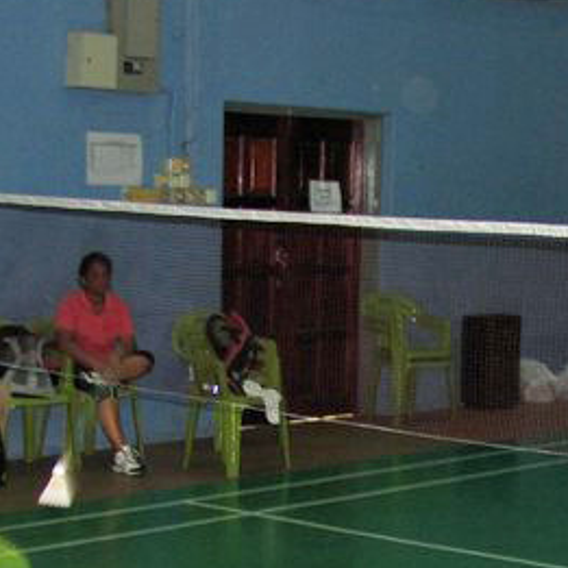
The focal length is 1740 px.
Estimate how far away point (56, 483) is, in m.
9.195
